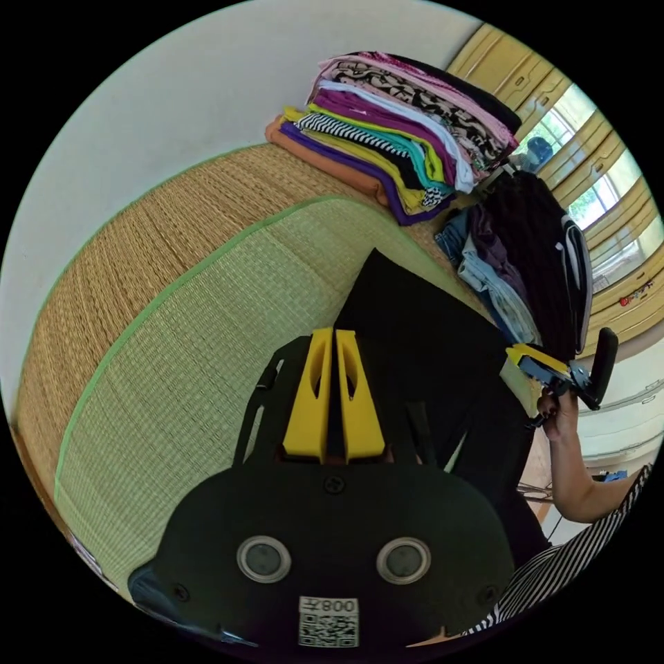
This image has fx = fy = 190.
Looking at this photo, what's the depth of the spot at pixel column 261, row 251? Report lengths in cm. The depth is 26.9 cm.
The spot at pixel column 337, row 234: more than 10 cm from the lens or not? Yes
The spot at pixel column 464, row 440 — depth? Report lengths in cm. Depth: 27.7 cm.
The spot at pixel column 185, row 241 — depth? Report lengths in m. About 0.233 m from the camera.
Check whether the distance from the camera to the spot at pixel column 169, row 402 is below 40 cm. Yes
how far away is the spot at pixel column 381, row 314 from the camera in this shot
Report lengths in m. Close to 0.298 m.
